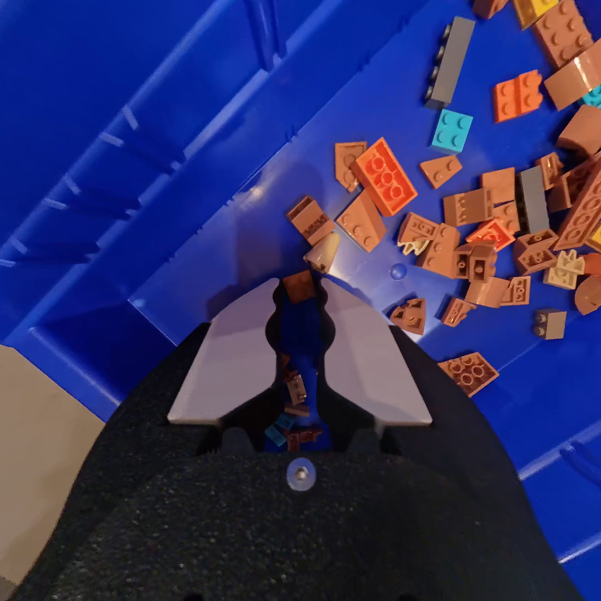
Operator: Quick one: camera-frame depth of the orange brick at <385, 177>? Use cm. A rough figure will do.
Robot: 12 cm
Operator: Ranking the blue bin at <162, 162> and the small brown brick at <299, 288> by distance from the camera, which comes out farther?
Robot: The small brown brick
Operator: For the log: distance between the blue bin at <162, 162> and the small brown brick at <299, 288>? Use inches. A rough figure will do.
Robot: 3 in
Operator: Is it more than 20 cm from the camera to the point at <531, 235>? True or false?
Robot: False
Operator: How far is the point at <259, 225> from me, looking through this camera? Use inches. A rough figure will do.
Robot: 5 in
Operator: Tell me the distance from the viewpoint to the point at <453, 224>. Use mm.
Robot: 132 mm
